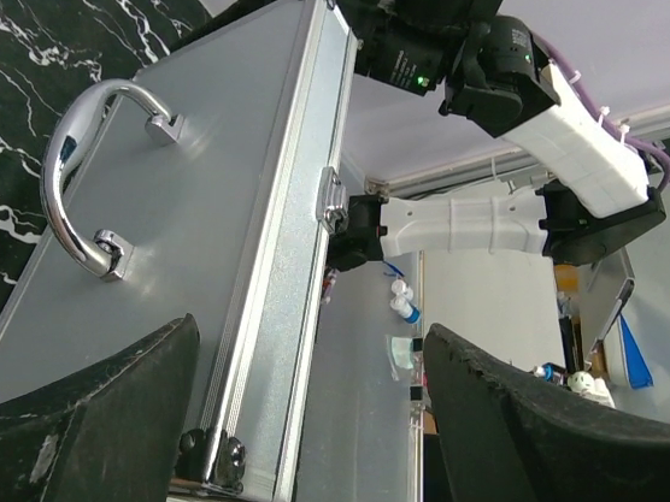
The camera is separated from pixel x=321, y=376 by 27 inches.
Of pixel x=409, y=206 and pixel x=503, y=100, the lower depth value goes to pixel x=503, y=100.
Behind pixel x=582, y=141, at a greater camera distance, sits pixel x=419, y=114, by 16 inches.
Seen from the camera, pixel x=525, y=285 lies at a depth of 99 inches.
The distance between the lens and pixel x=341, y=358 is 30 inches.
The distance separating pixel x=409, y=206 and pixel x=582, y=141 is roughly 9 inches.
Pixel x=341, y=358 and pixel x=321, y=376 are 3 inches apart.
